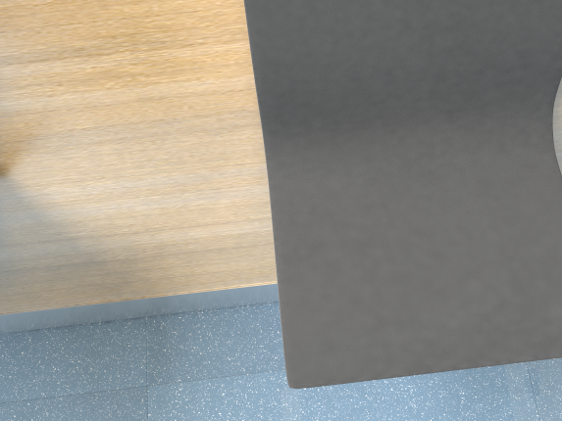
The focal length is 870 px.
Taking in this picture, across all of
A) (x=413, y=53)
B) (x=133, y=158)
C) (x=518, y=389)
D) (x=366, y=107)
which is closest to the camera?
(x=413, y=53)

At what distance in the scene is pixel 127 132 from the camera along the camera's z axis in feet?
4.80

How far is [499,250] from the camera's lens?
137 centimetres

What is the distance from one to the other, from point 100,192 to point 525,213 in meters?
0.73

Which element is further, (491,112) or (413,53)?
(491,112)

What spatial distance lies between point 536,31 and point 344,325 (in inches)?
20.9

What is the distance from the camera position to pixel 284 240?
1410 mm

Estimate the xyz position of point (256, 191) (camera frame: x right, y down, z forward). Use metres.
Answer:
(-0.04, -0.03, 1.57)

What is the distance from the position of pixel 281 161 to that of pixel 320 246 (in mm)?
168

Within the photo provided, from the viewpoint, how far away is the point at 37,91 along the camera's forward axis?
4.58 ft

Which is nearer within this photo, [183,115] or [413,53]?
[413,53]

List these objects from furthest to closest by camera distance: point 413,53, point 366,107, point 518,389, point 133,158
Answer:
1. point 518,389
2. point 133,158
3. point 366,107
4. point 413,53

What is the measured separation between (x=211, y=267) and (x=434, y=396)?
494mm

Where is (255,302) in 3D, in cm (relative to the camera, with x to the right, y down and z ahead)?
(-5, 18, 178)

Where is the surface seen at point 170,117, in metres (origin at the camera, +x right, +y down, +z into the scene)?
(-0.18, -0.15, 1.45)

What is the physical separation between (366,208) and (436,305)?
0.21 m

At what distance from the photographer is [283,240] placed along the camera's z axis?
1.41 m

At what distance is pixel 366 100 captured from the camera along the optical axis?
4.54 ft

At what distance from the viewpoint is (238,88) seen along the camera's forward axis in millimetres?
1416

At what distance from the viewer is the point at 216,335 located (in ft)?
5.77

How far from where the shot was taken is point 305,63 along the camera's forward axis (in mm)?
1304

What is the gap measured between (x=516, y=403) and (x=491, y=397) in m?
0.05

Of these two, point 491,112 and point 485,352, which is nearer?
point 485,352
